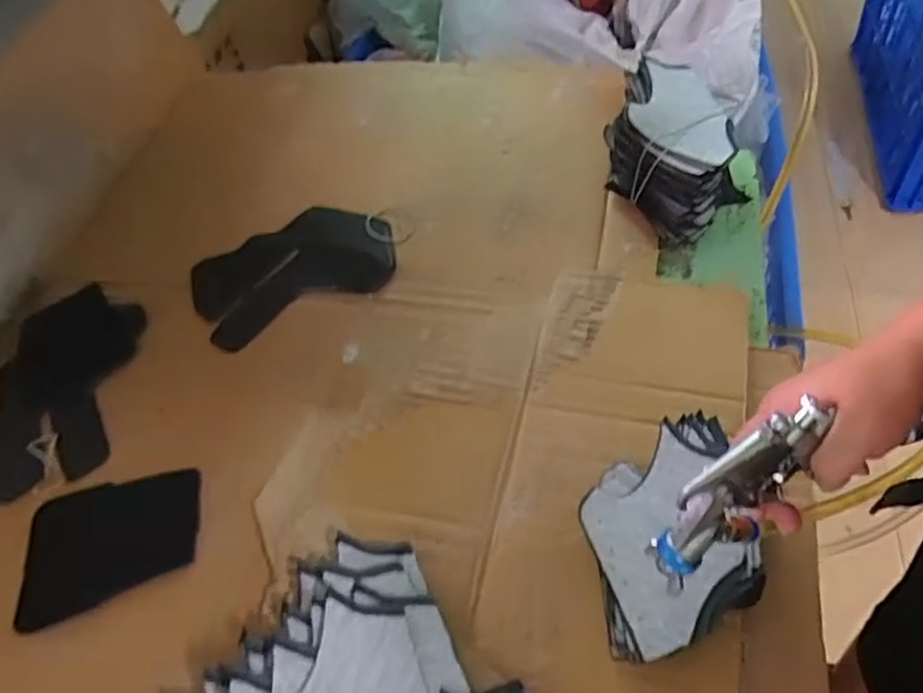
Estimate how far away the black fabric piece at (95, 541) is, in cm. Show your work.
Endpoints: (14, 630), (200, 473)
Real size ≈ 18.7 cm
Size in pixels = sqrt((200 - 14)^2 + (630 - 473)^2) = 243 px
Focal length ≈ 680 px
Distance from the camera = focal length * real size / size in pixels = 680 * 18.7 / 243 = 52.3 cm
